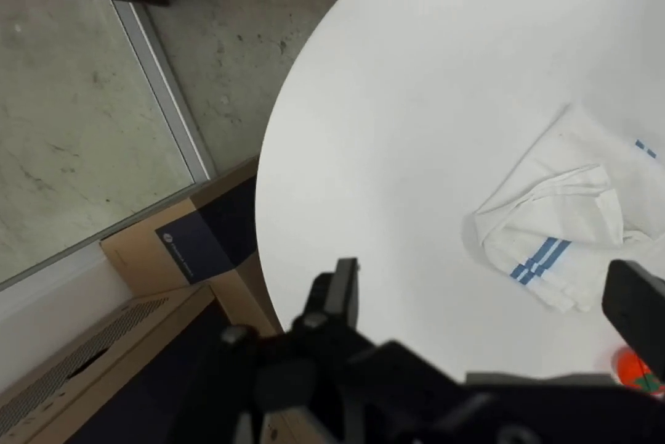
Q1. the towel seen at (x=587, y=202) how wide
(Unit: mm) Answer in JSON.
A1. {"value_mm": 215}

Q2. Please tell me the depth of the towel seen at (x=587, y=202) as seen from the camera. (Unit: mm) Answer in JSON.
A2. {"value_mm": 489}

